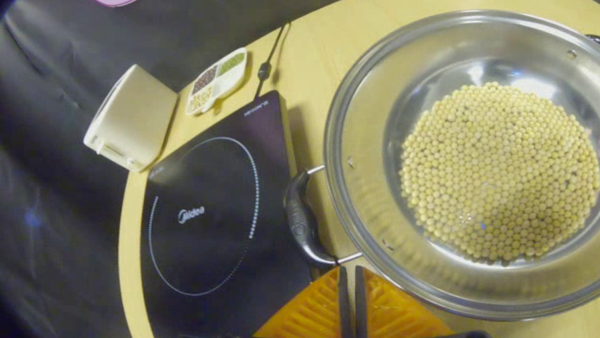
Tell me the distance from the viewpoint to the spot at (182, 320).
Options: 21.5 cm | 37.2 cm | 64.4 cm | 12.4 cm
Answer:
21.5 cm
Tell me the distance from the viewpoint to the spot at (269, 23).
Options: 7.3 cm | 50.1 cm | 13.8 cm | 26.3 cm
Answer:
50.1 cm
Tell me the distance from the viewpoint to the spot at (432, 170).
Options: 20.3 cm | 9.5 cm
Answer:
20.3 cm
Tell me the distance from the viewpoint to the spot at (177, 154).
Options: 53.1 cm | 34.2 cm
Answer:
34.2 cm
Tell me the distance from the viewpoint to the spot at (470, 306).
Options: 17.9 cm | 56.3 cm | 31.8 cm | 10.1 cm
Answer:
10.1 cm
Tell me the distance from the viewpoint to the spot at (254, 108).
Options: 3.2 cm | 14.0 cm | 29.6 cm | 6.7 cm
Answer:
29.6 cm
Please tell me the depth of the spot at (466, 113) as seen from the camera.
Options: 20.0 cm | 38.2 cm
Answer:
20.0 cm
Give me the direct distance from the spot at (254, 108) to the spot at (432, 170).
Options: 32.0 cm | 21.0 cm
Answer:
21.0 cm
